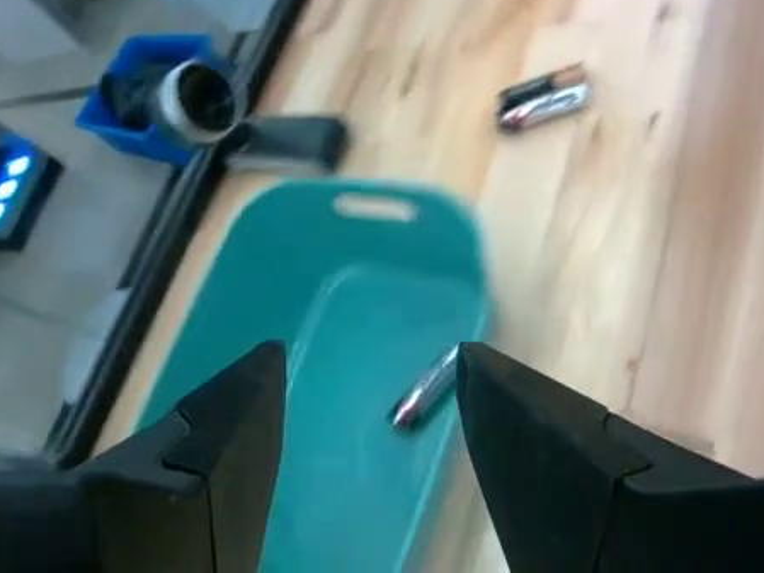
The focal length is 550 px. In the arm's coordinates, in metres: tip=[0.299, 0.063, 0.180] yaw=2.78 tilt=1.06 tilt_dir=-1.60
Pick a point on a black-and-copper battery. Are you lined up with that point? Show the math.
Black-and-copper battery: pixel (545, 97)
Spot straight below the gripper: (558, 524)
Error right in the picture ≈ 0.049 m, after correcting for the viewing angle (in raw pixels, the point is left of the landing spot)
Error up in the picture ≈ 0.217 m
Picture right, in the arm's axes = (cos(yaw), sin(yaw)) = (cos(2.78), sin(2.78)) = (-0.935, 0.354)
Picture up, in the arm's axes = (-sin(yaw), cos(yaw)) = (-0.354, -0.935)
Move = error right · picture right + error up · picture up = 0.049 · (-0.935, 0.354) + 0.217 · (-0.354, -0.935) = (-0.123, -0.186) m
Goal = tip + move = (0.299, 0.063) + (-0.123, -0.186) = (0.176, -0.123) m
Distance to move = √((-0.123)² + (-0.186)²) = 0.223 m
Lined up (within 0.02 m)? 0.223 ≥ 0.02, so no
